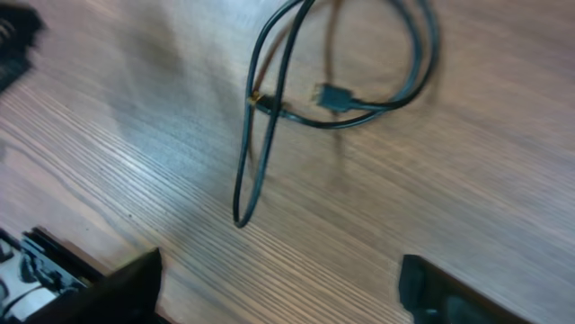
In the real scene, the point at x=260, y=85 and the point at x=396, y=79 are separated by eleven centimetres, point to point.
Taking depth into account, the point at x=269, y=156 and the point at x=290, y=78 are seven centimetres apart.
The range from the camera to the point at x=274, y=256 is thirty-one centimetres.
